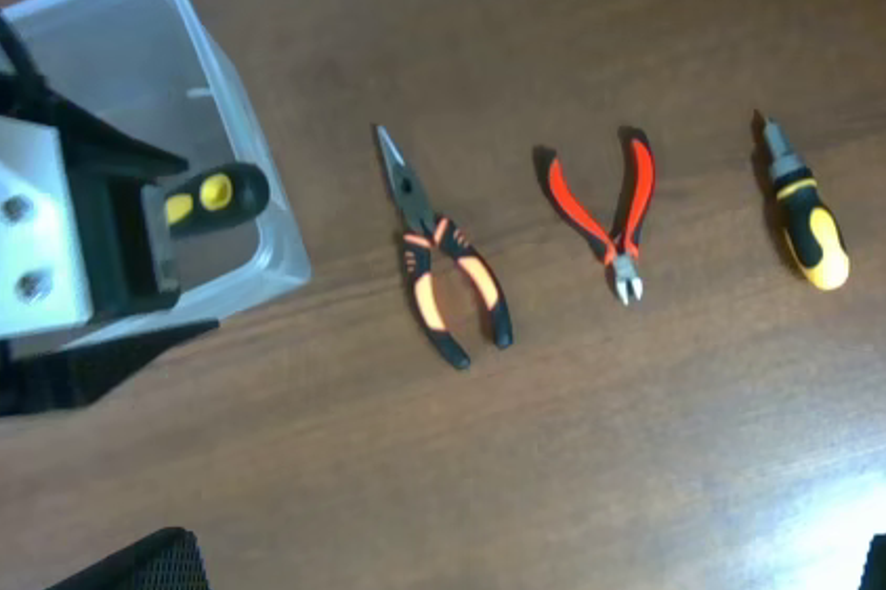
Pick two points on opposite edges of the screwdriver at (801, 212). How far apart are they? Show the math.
Real size ≈ 11.1 cm
Opposite edges: (762, 134), (838, 286)
Size in pixels = √((838 - 762)² + (286 - 134)²) = 170 px
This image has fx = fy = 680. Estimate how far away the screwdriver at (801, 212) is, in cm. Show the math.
Depth = focal length · real size / size in pixels = 680 · 11.1 / 170 = 44.4 cm
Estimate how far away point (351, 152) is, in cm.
45.4
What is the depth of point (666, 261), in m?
0.443
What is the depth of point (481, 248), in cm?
44.6
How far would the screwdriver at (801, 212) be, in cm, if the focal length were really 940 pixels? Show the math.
Depth = focal length · real size / size in pixels = 940 · 11.1 / 170 = 61.4 cm
